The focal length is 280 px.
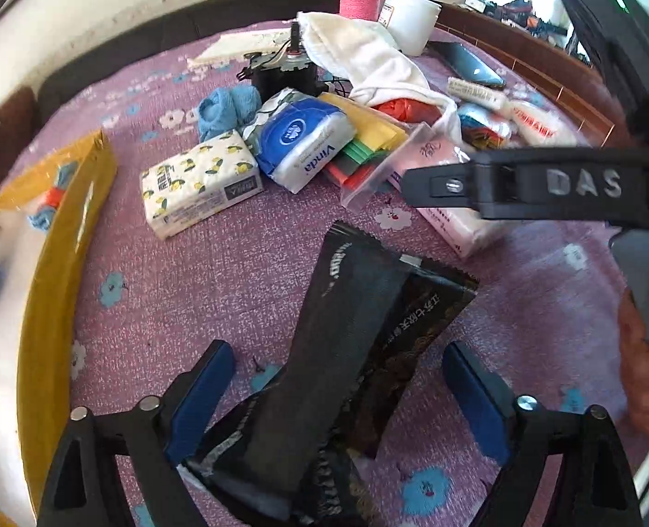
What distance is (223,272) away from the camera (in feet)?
0.459

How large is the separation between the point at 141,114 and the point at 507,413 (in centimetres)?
38.9

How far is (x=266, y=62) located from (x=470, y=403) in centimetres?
25.3

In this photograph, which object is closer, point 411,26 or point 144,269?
point 144,269

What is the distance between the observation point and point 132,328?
0.401 feet

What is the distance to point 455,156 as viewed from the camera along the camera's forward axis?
15.7 cm

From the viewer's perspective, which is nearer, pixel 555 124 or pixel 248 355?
pixel 248 355

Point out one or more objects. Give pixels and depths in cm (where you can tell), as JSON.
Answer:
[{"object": "yellow tray", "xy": [59, 277]}, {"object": "black packet", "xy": [340, 369]}, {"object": "purple tablecloth", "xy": [210, 277], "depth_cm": 13.9}]

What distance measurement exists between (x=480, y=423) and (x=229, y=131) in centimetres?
20.4

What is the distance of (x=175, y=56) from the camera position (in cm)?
40.2

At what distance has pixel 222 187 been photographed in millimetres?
146

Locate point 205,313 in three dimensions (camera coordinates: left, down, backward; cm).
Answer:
(5.8, 2.4, -12.8)

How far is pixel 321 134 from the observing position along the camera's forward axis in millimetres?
140

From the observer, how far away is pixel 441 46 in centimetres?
33.7

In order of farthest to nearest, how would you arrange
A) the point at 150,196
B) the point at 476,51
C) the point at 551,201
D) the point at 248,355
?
the point at 476,51 → the point at 150,196 → the point at 248,355 → the point at 551,201

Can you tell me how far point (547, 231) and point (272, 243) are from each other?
0.609 ft

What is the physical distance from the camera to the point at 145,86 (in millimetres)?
324

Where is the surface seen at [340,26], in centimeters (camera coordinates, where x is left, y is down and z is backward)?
(-0.9, -16.2, -14.3)
